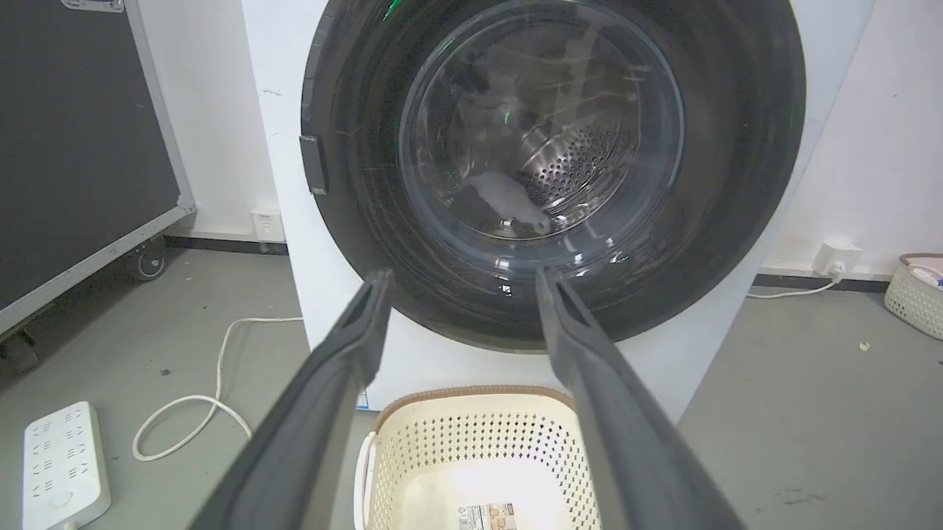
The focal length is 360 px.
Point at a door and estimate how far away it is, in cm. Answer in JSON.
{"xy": [737, 146], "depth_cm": 33.7}
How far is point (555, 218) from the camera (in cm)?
47.2
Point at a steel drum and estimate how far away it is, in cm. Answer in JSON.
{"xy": [575, 161], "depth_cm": 43.7}
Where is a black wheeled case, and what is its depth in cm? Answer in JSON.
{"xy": [74, 146], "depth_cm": 71.1}
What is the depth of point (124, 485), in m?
0.523
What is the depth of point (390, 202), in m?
0.421
